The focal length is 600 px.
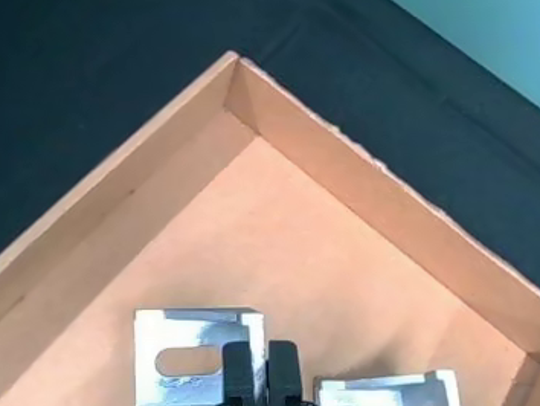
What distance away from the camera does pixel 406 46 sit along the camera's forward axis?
13.35 inches

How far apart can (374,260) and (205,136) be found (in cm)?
9.8

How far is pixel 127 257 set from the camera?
25.5 centimetres

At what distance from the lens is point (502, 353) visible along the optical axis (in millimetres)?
286

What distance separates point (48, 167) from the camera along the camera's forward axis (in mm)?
262

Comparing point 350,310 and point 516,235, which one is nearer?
point 350,310

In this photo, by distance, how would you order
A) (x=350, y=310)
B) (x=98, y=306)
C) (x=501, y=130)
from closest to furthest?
(x=98, y=306), (x=350, y=310), (x=501, y=130)

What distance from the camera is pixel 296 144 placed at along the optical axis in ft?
0.922

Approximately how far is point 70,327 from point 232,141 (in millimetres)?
113

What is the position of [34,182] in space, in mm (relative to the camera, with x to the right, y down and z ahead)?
(-104, -9, 258)

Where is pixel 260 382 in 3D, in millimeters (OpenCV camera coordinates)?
(-3, 46, 160)

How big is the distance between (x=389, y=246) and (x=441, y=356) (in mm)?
52

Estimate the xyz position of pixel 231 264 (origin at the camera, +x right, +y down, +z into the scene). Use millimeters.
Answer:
(-17, 27, 266)

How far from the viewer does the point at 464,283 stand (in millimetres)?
280

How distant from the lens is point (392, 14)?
0.345 m

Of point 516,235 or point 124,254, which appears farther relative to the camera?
point 516,235

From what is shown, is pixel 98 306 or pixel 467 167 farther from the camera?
pixel 467 167

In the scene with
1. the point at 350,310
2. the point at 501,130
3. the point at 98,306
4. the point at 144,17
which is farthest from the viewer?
the point at 501,130

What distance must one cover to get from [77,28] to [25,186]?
0.295ft

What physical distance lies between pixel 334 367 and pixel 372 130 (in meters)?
0.121

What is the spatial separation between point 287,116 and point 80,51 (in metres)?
0.110

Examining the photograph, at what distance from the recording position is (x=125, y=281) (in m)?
0.251

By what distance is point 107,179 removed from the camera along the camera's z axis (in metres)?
0.230
